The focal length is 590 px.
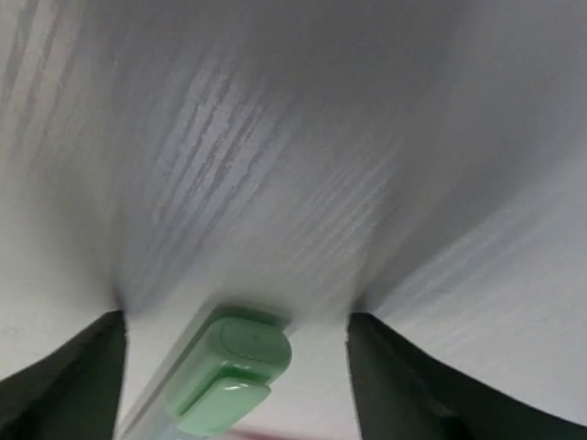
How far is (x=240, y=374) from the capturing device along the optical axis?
0.439ft

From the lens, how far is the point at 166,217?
0.118m

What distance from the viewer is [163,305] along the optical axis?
0.144 m

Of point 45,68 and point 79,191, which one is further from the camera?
point 79,191

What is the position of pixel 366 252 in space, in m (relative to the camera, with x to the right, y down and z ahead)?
(0.016, 0.007, 0.129)

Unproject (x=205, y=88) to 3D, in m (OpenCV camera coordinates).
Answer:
(-0.014, -0.021, 0.094)

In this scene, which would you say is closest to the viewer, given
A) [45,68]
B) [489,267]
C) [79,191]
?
[45,68]

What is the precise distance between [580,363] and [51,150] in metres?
0.155

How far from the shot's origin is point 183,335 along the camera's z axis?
0.155 meters

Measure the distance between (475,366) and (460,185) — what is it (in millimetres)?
79

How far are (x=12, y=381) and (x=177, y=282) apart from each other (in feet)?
0.155

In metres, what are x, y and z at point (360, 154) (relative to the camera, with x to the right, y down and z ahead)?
(0.012, -0.012, 0.107)

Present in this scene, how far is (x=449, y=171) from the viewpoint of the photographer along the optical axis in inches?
4.37

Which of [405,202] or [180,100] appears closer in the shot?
[180,100]

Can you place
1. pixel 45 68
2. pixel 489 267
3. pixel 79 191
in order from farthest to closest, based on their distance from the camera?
pixel 489 267 > pixel 79 191 > pixel 45 68

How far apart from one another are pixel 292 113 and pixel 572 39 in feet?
0.143

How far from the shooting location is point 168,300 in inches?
5.56

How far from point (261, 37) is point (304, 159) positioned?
0.085 feet

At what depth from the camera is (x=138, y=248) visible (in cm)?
12.6

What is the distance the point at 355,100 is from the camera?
0.098 m

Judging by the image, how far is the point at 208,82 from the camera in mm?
94

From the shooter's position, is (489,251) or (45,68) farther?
(489,251)

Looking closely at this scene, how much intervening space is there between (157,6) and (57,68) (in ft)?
0.067
